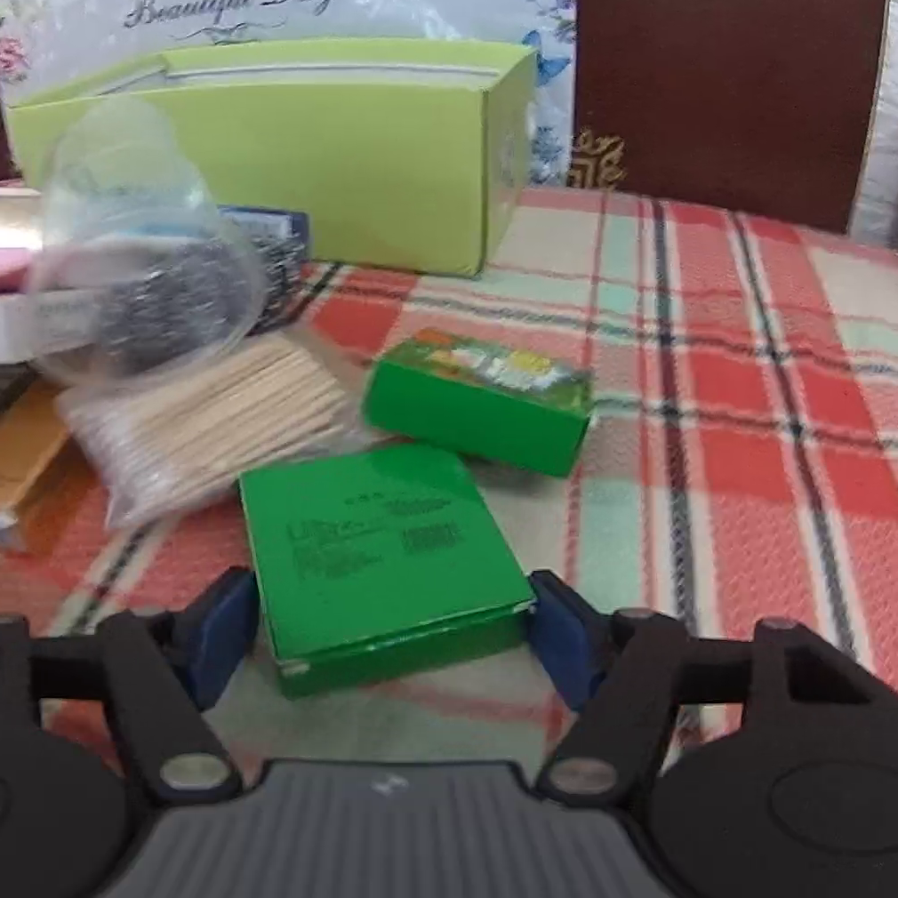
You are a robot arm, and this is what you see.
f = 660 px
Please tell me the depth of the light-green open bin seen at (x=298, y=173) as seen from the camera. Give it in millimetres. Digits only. 275
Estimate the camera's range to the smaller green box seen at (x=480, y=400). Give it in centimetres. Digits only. 17.1
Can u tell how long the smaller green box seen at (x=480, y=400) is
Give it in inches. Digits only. 2.3
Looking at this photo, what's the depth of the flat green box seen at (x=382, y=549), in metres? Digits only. 0.135
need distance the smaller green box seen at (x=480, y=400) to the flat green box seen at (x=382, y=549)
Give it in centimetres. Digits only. 5.4
